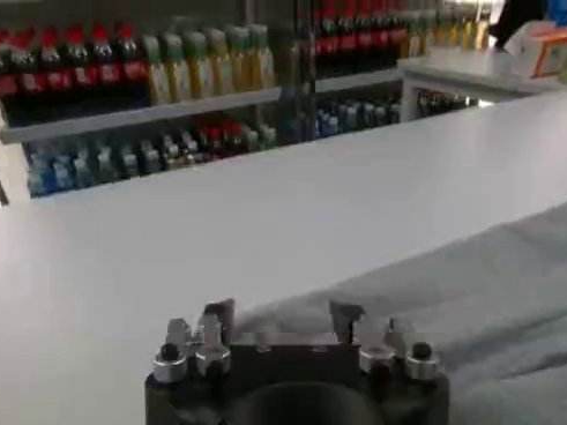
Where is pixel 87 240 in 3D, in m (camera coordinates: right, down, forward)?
(-0.207, 0.030, 0.389)

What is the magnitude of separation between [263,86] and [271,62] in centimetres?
8.0

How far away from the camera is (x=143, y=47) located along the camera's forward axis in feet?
3.774

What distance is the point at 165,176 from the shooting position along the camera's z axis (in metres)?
0.526

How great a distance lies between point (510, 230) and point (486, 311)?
131 mm

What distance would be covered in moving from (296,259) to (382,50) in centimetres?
136.3

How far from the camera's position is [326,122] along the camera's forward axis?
149.4 centimetres

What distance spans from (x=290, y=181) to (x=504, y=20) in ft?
4.421

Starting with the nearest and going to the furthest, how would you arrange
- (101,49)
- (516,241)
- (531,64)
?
(516,241) < (531,64) < (101,49)

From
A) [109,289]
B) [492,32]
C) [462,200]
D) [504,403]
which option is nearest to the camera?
[504,403]

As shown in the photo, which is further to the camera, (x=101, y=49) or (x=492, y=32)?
(x=492, y=32)

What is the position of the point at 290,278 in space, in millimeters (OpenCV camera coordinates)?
(5, 56, 322)

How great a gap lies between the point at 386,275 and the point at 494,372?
0.105m

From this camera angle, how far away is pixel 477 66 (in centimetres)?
115.8

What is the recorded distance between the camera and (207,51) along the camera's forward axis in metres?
1.233

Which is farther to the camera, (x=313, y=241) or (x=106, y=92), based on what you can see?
(x=106, y=92)

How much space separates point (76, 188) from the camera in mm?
1199

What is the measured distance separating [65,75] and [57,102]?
0.086m

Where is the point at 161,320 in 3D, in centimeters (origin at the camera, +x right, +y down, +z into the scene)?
(-9.4, 8.3, 28.5)

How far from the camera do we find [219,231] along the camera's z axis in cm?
39.5

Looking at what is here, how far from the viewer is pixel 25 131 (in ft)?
3.477

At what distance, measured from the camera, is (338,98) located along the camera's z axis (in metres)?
1.658
